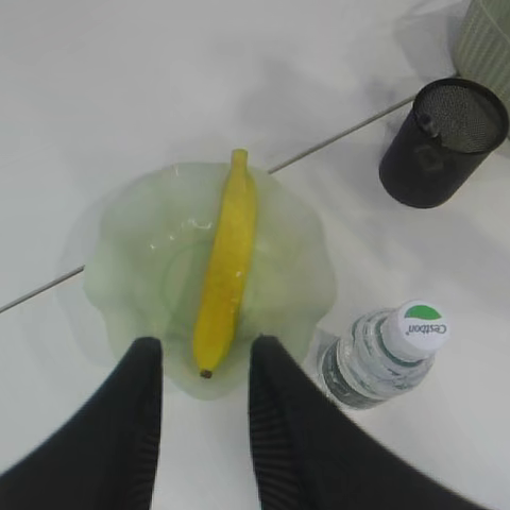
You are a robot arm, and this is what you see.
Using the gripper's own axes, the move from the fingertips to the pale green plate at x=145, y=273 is 2.1 inches to the left, 5.6 inches down and 14.1 inches forward.
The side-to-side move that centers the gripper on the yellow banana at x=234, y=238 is 1.2 inches to the right.
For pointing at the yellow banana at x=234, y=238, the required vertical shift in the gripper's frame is down.
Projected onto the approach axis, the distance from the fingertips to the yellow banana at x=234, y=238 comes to 13.8 inches.
